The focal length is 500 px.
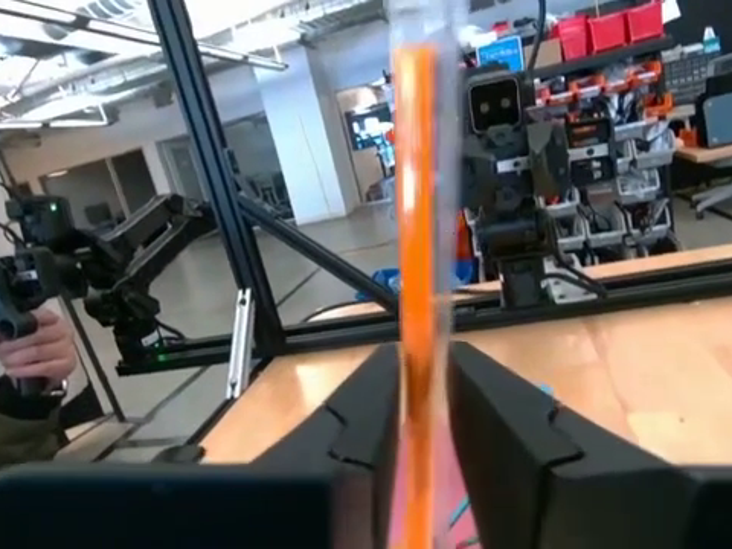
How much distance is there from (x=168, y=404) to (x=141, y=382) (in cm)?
56.3

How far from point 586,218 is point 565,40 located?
0.72 metres

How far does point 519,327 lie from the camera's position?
61.0 cm

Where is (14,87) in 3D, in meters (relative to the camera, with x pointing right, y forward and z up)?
(-3.074, 4.334, 1.633)

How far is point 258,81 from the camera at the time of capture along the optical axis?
17.004 ft

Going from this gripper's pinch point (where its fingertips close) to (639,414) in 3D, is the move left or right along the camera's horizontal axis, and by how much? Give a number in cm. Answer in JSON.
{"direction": "right", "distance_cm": 21.2}

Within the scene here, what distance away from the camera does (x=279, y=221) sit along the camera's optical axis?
2.153 feet

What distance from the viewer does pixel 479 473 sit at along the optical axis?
8.1cm

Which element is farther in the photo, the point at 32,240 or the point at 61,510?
the point at 32,240

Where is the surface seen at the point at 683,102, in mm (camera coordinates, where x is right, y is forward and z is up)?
(1360, 2083, 733)

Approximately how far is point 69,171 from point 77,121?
479mm

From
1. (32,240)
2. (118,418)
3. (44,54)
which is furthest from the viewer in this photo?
(44,54)

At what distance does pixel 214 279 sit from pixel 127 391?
152.5cm

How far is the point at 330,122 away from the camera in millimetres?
5231

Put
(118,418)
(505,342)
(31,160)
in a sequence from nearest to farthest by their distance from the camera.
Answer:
(505,342) < (118,418) < (31,160)

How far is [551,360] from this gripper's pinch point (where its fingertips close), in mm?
450

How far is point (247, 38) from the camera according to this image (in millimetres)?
4960

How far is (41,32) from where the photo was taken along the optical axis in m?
3.90

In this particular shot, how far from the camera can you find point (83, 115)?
4662mm

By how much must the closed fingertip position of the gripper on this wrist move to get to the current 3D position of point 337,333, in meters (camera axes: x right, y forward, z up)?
(-0.051, 0.587, -0.064)

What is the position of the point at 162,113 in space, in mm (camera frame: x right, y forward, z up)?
(-1939, 4723, 1531)

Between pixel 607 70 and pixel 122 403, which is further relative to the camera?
pixel 122 403

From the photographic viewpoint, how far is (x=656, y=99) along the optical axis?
6.221 ft

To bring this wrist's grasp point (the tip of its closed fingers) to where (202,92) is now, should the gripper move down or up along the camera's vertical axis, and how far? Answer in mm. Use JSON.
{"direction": "up", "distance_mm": 252}

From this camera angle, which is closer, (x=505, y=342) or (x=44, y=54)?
(x=505, y=342)

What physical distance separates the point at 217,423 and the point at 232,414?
0.065 ft

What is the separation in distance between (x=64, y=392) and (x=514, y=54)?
1.93 m
